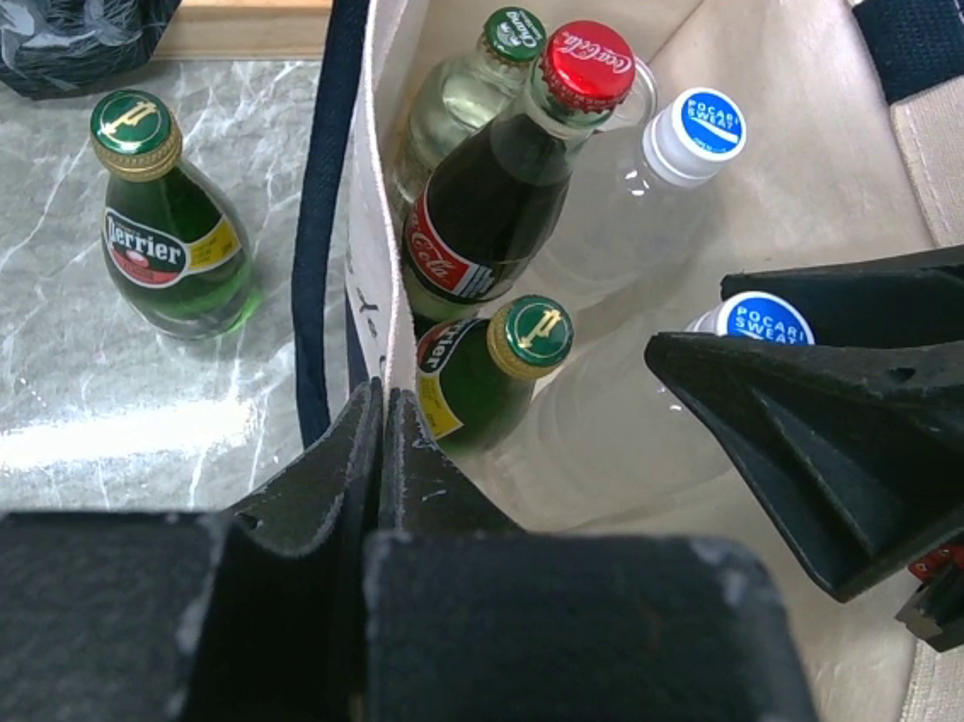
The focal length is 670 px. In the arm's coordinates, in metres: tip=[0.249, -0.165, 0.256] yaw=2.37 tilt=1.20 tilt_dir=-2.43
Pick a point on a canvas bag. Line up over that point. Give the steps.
Canvas bag: pixel (734, 2)
Going straight down, the gripper lands at: (312, 481)
Offset right in the image: about 0.153 m
Offset up in the image: about 0.189 m
Image right, in the arm's axes = (cos(yaw), sin(yaw)) = (cos(2.37), sin(2.37)) = (-0.717, 0.697)
Image up, in the arm's axes = (-sin(yaw), cos(yaw)) = (-0.697, -0.717)
Move = offset right * image right + offset up * image up = 0.153 * (-0.717, 0.697) + 0.189 * (-0.697, -0.717) = (-0.241, -0.029) m
Target = tip + move = (0.249, -0.165) + (-0.241, -0.029) = (0.008, -0.194) m
Length of the move = sqrt((-0.241)^2 + (-0.029)^2) = 0.243 m
Already lined up (within 0.02 m)? 0.243 >= 0.02, so no
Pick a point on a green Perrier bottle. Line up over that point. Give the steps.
Green Perrier bottle: pixel (481, 365)
Going straight down, the gripper lands at: (312, 481)
Offset right in the image: about 0.051 m
Offset up in the image: about 0.035 m
Image right, in the arm's axes = (cos(yaw), sin(yaw)) = (cos(2.37), sin(2.37)) = (-0.717, 0.697)
Image up, in the arm's axes = (-sin(yaw), cos(yaw)) = (-0.697, -0.717)
Move = offset right * image right + offset up * image up = 0.051 * (-0.717, 0.697) + 0.035 * (-0.697, -0.717) = (-0.061, 0.010) m
Target = tip + move = (0.249, -0.165) + (-0.061, 0.010) = (0.188, -0.155) m
Length of the move = sqrt((-0.061)^2 + 0.010^2) = 0.062 m
Already lined up (within 0.02 m)? 0.062 >= 0.02, so no
